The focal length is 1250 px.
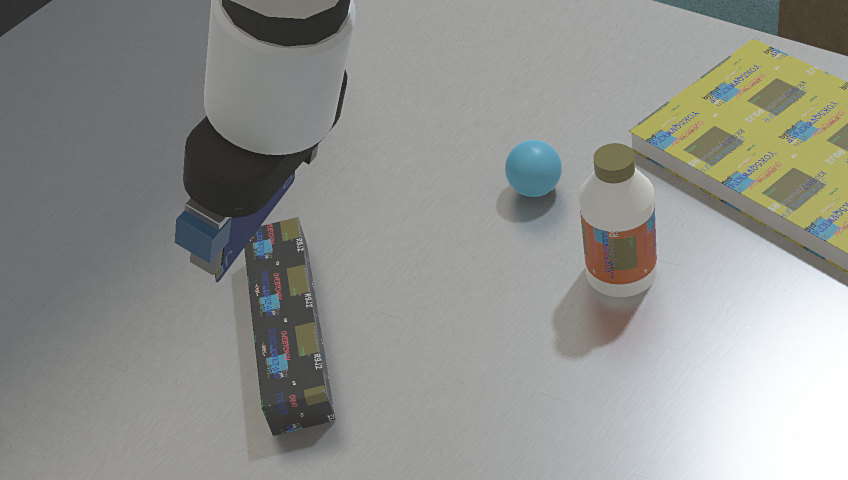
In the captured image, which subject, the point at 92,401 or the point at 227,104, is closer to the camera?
the point at 227,104

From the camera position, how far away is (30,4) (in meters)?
1.417

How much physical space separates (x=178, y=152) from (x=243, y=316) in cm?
23.9

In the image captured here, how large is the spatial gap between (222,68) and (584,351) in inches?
17.20

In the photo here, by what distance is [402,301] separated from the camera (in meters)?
1.021

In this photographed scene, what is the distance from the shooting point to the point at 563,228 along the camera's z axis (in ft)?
3.447

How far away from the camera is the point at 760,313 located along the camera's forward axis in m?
0.954

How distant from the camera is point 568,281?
100.8 centimetres

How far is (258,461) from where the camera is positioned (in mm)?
931

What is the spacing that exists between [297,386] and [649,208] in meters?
0.294

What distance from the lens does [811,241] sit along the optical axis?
98.3 centimetres

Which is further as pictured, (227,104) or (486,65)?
(486,65)

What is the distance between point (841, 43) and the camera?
7.906 ft

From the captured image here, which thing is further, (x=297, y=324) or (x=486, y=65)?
(x=486, y=65)

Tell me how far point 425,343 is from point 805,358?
0.943 ft

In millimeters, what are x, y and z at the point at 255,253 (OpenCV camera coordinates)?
(-140, 11, 1036)

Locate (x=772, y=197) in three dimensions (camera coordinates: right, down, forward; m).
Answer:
(0.281, -0.034, 1.007)
